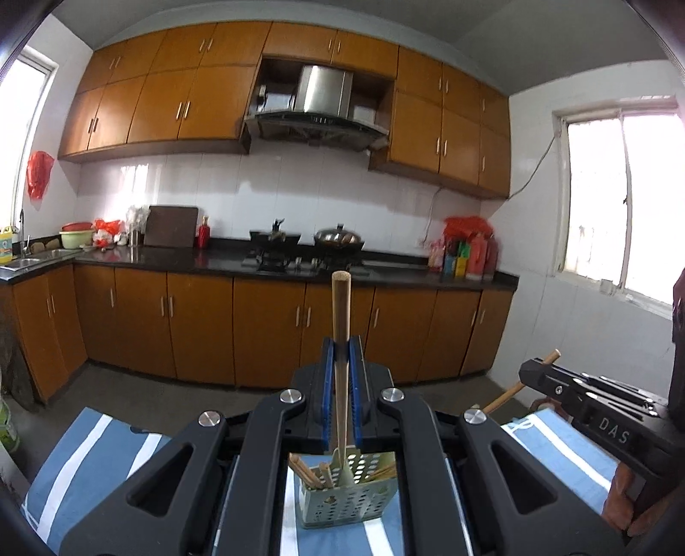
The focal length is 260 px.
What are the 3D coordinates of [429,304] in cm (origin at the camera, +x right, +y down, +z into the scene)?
(54.0, 16.4, 156.0)

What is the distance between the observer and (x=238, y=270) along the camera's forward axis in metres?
1.284

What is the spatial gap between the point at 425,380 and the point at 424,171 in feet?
4.904

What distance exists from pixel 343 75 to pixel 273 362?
6.134ft

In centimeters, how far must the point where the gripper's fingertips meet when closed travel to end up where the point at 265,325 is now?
131.2

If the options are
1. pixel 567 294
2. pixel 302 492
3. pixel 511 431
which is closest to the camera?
pixel 302 492

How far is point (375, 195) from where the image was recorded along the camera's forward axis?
1.923 metres

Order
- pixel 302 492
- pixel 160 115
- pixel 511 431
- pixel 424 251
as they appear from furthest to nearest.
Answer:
pixel 424 251 → pixel 160 115 → pixel 511 431 → pixel 302 492

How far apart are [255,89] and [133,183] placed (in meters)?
1.167

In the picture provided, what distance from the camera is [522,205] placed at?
1.653 metres

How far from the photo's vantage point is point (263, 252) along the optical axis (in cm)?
155.1

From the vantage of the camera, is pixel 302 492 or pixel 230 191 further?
pixel 230 191

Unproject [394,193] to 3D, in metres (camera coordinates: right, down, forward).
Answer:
(0.406, -0.656, 1.952)

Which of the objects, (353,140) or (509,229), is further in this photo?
(509,229)

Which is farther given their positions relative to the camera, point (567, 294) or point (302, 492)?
point (567, 294)

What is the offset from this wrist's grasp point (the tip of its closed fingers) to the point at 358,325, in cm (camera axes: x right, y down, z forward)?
(9.8, 23.5, 135.0)

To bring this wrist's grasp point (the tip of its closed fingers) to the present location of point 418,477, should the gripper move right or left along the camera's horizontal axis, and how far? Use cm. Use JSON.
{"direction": "right", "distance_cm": 1.7}

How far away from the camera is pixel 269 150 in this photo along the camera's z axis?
168.0cm

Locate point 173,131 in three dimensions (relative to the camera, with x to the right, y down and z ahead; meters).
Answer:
(-1.012, -0.878, 1.171)

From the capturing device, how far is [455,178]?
5.409 ft

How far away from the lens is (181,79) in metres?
1.082

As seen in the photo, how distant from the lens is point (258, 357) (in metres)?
1.390

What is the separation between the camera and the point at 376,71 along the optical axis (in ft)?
4.454

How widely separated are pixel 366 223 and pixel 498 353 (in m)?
1.510

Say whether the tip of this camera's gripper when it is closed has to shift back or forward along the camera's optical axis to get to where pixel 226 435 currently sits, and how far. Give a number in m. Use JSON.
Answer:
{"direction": "back", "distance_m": 0.068}

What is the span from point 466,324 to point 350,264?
90.8 cm

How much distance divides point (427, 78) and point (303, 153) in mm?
1089
